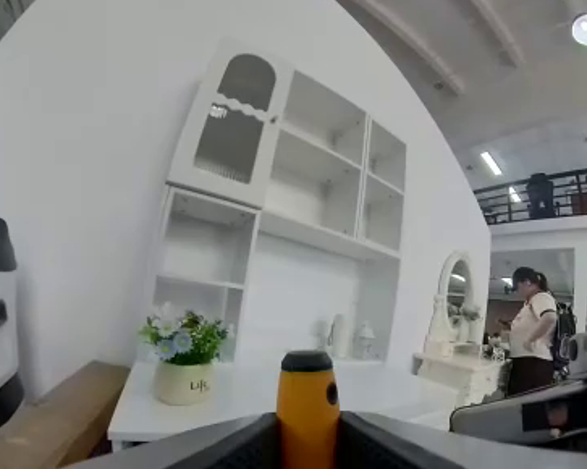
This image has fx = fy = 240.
Estimate the camera's range to the screwdriver at pixel <309, 432>.
A: 9 millimetres
B: 38 millimetres
C: 80 millimetres
D: 18 millimetres
Answer:
C
What's the z-distance of the surface at <92, 324> from the camera?
A: 402 millimetres
B: 242 millimetres
C: 667 millimetres
D: 1107 millimetres
Answer:
C
Tell me how far into the scene the surface at <379, 92> sits, measured from the camera.
A: 1596 millimetres
B: 797 millimetres
C: 1128 millimetres
D: 2257 millimetres
Answer:
A
